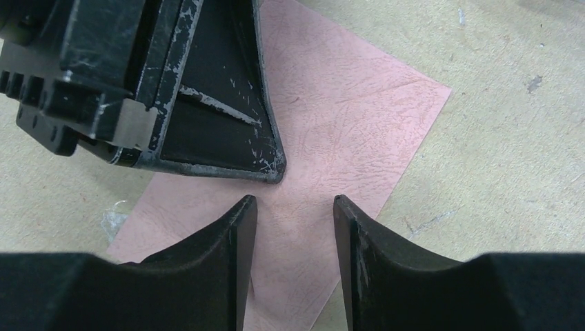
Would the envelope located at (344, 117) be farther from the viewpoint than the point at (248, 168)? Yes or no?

yes

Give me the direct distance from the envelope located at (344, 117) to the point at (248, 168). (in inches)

2.4

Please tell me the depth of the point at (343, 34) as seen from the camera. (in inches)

6.3

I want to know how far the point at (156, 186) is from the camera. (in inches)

6.1

